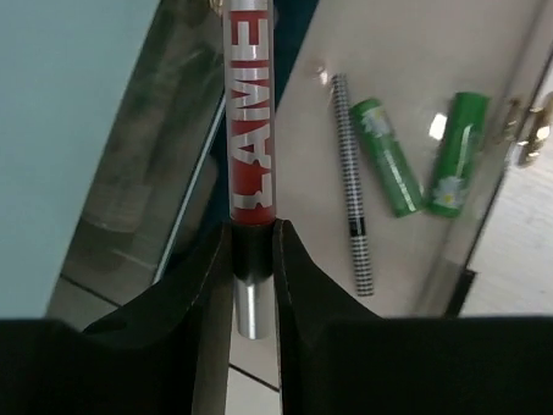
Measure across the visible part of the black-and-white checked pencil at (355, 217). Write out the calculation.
Physical span ≈ 13.3 cm
Edge pixels: (339, 75), (365, 295)
Span in the image = √((365 - 339)² + (295 - 75)²) = 222 px
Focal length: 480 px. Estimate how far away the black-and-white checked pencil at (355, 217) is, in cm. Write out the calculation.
Depth = focal length × physical span / span in the image = 480 × 13.3 / 222 = 28.8 cm
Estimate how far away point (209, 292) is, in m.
0.091
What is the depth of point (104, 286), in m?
0.223
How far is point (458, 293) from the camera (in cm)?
26.9
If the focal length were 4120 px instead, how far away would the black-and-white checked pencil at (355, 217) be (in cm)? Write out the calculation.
Depth = focal length × physical span / span in the image = 4120 × 13.3 / 222 = 246.8 cm
